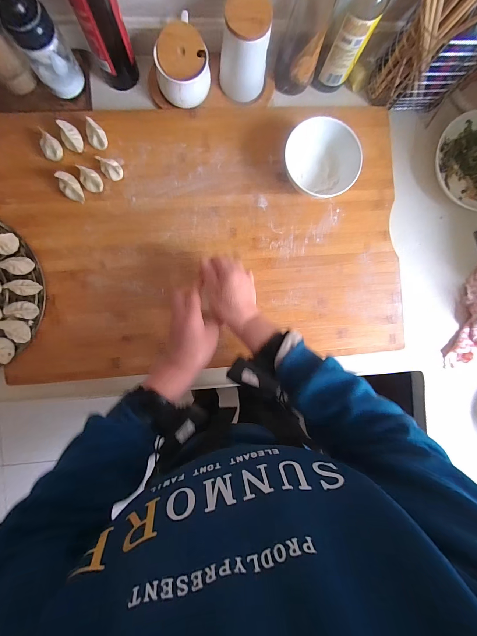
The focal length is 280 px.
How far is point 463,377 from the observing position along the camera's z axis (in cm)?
54.4

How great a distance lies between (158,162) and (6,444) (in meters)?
1.773

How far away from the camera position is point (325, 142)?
0.455 meters

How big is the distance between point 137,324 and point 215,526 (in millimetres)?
337

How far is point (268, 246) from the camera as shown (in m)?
0.492

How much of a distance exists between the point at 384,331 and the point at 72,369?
0.550 m

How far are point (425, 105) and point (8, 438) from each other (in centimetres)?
213.1

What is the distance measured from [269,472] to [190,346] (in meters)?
0.179

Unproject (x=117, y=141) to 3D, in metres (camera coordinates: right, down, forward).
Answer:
(-0.206, -0.302, 0.477)

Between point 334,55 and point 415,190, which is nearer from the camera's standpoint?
point 334,55

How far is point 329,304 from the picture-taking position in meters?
0.500

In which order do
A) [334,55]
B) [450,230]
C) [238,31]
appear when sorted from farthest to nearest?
1. [450,230]
2. [334,55]
3. [238,31]

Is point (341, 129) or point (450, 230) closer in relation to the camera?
point (341, 129)

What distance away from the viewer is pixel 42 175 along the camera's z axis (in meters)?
0.465

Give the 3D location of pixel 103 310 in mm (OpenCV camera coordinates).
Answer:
(-227, -12, 472)

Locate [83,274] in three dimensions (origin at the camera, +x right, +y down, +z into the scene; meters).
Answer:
(-0.260, -0.074, 0.467)

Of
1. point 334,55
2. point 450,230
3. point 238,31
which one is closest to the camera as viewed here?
point 238,31

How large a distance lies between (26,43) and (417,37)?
55.6 cm

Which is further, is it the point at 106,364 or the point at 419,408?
the point at 419,408

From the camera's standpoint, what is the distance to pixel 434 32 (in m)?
0.407

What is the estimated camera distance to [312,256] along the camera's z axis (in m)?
0.498

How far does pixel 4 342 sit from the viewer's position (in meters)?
0.449

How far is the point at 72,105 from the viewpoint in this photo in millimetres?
485
